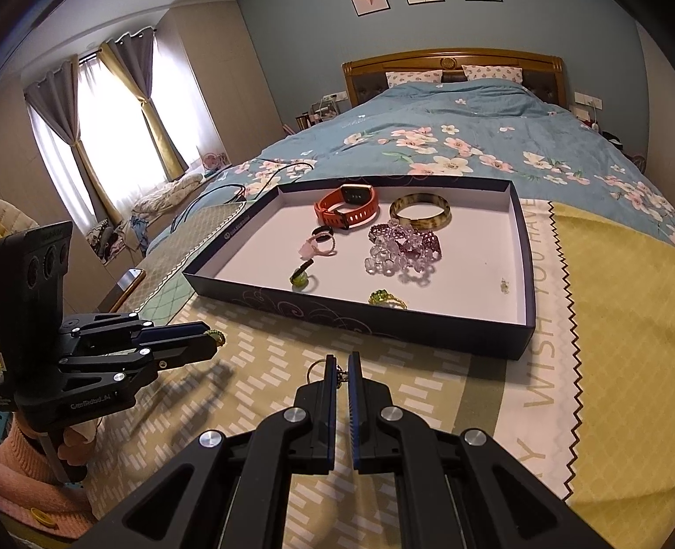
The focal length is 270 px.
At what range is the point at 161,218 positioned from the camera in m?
1.790

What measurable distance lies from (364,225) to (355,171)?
31.4 cm

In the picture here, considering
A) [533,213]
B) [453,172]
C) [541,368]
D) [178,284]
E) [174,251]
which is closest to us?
[541,368]

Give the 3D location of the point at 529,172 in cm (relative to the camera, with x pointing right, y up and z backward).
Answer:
(43.1, 24.2, -46.7)

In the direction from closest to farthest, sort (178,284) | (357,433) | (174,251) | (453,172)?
(357,433), (178,284), (174,251), (453,172)

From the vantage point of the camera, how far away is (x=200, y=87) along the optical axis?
1751 mm

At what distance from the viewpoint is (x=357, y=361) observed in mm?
112

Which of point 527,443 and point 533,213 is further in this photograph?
point 533,213

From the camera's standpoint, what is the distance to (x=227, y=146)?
2.187 m

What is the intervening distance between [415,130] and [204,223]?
64.4cm

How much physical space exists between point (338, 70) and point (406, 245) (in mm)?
2544

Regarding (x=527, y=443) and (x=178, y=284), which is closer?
(x=527, y=443)

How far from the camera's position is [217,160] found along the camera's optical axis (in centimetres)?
225.8

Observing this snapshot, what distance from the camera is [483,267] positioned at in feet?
0.612

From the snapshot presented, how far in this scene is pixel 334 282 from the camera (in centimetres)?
21.8

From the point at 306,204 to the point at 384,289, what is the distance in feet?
0.655

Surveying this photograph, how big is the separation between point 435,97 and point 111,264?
8.136 feet

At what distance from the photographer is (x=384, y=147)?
591 mm

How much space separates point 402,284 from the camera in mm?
197

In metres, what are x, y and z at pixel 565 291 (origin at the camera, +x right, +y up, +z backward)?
(0.169, -0.008, -0.146)

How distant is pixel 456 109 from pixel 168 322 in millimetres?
1373

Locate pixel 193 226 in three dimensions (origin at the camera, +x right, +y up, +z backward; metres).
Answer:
(-0.264, 0.092, -0.441)
